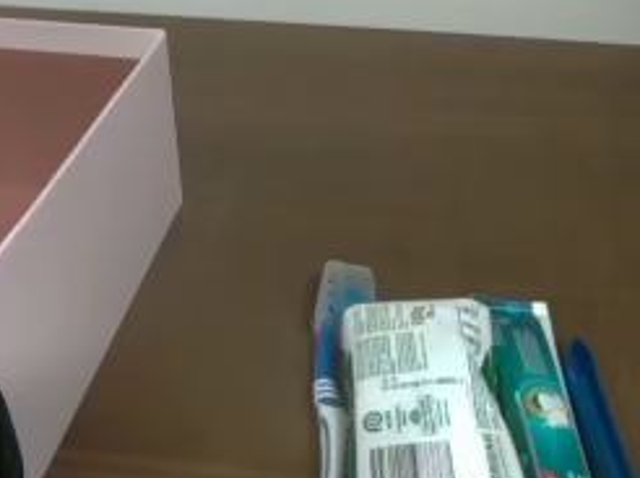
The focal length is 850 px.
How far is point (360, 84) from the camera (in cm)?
55.0
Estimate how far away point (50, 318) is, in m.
0.28
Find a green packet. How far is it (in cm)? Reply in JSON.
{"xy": [435, 476], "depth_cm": 25.4}
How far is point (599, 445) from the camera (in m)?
0.29
